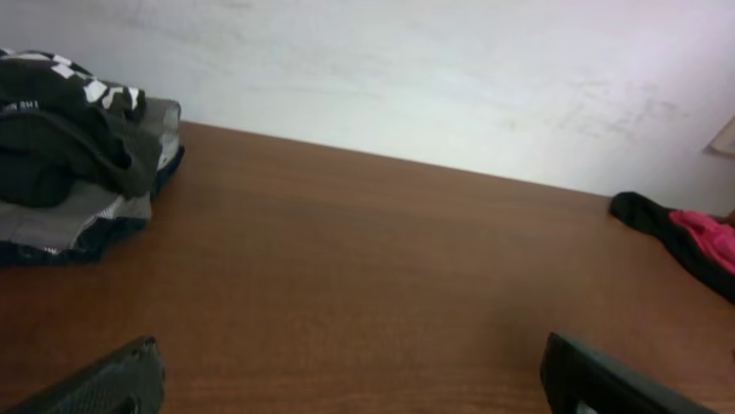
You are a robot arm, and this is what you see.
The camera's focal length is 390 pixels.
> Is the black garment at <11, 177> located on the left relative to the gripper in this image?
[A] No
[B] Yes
B
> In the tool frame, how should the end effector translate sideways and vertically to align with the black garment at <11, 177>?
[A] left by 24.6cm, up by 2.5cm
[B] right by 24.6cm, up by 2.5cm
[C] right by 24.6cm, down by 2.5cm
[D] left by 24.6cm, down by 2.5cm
D
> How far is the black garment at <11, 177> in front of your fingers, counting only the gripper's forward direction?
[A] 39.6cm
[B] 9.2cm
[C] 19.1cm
C
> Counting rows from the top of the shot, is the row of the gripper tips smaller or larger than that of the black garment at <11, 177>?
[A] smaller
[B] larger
B
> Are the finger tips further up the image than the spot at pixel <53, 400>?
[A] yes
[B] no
A
